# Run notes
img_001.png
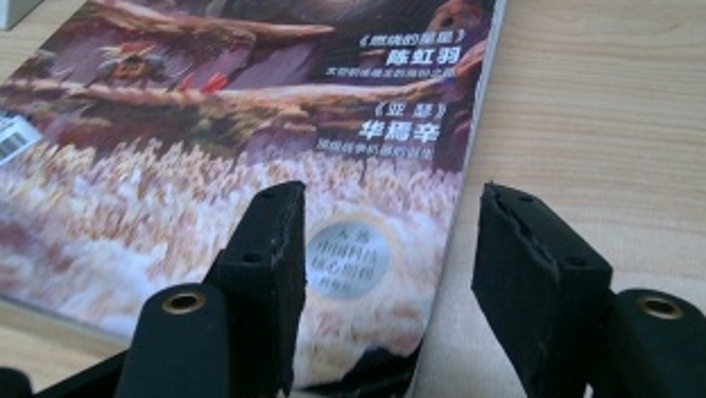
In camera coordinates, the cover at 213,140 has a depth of 0.16 meters.
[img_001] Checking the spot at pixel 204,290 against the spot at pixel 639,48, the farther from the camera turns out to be the spot at pixel 639,48.
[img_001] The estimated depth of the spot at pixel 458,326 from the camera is 0.13 meters.
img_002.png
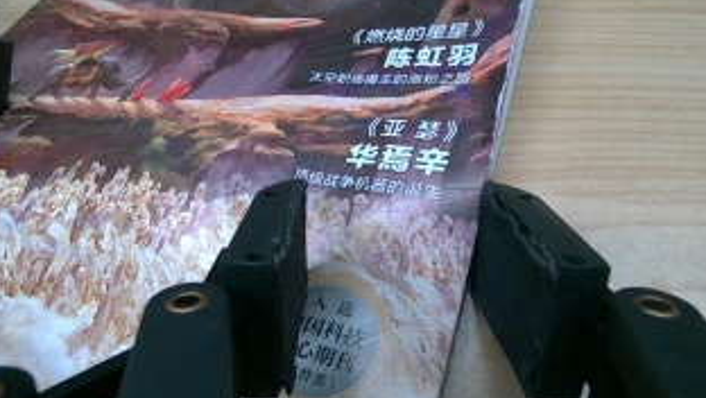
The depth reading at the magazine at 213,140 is 0.13 meters.
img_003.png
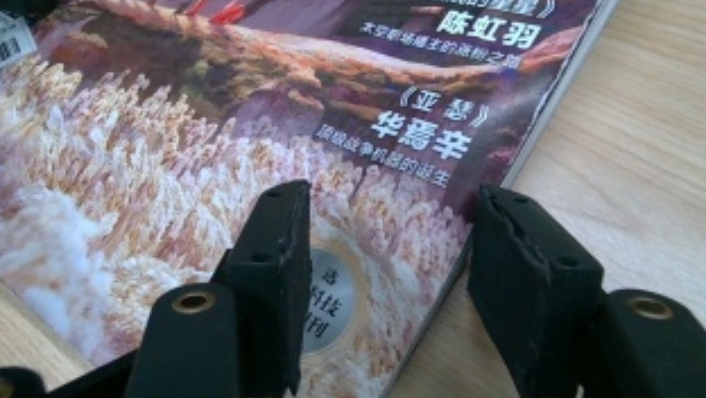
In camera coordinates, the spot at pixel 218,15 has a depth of 0.15 meters.
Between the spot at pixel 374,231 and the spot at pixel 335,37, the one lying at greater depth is the spot at pixel 335,37.
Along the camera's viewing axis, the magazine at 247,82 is 0.13 meters out.
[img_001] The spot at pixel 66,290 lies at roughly 0.14 meters from the camera.
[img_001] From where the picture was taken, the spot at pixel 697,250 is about 0.13 meters away.
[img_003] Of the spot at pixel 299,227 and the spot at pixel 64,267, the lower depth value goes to the spot at pixel 299,227.
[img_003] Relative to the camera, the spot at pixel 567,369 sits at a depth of 0.07 meters.
